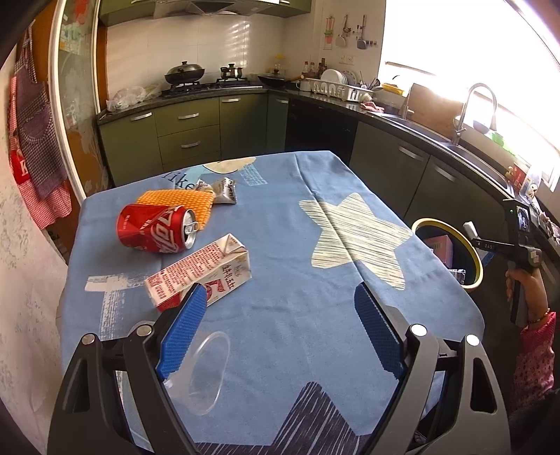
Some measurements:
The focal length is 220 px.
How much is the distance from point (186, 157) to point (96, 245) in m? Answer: 1.327 m
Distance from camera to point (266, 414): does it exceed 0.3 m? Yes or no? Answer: No
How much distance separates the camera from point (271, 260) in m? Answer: 0.285 m
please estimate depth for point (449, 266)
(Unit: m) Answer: 0.405 m
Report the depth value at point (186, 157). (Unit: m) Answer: 1.413 m
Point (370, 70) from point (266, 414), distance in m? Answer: 1.796 m
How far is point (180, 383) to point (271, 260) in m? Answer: 0.191 m
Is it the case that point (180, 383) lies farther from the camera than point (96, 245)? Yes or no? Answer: No
